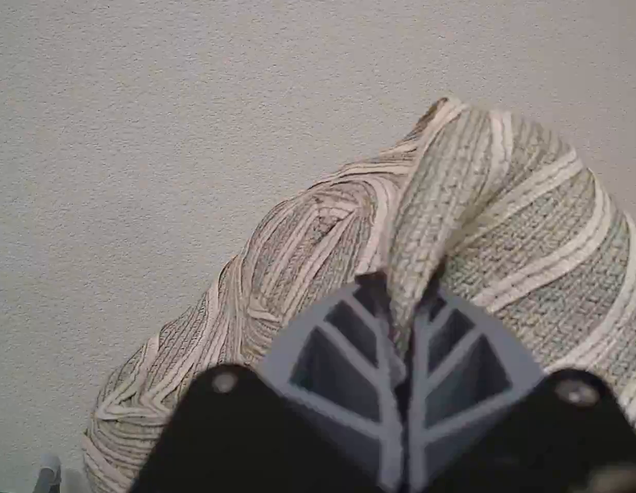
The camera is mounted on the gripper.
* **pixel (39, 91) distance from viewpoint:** 47 cm
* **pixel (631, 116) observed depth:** 61 cm
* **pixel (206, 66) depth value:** 49 cm
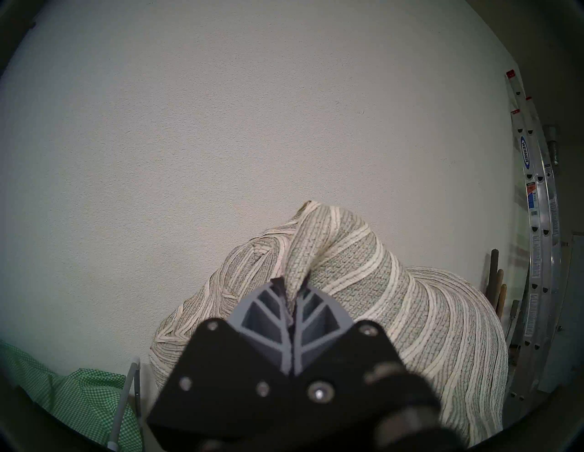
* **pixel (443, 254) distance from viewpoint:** 79 cm
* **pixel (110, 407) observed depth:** 34 cm
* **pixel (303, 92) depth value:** 58 cm
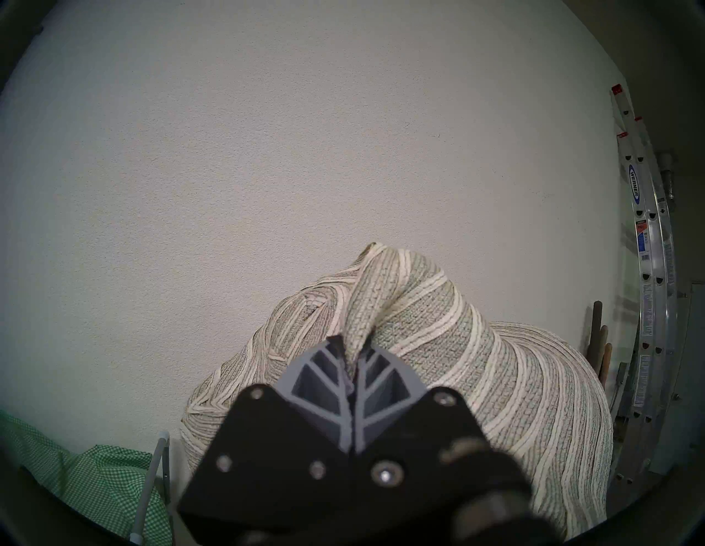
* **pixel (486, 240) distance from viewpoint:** 70 cm
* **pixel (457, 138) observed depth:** 67 cm
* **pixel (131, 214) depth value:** 42 cm
